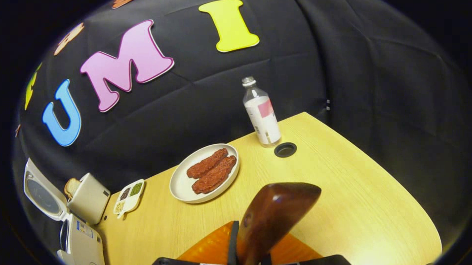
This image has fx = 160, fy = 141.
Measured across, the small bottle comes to 57 millimeters.
